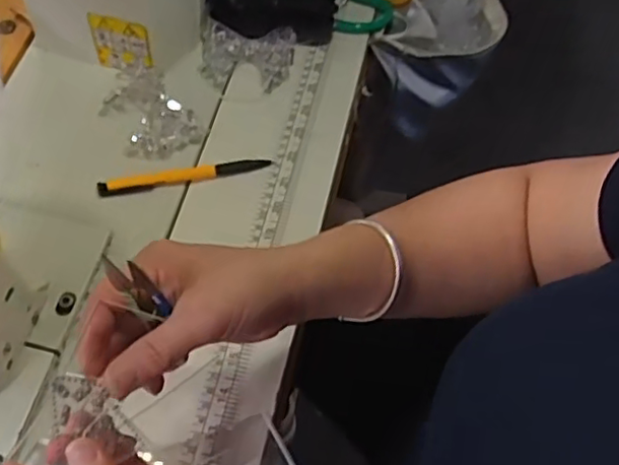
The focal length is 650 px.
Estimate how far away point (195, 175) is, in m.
0.519
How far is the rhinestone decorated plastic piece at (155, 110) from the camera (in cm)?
54.1
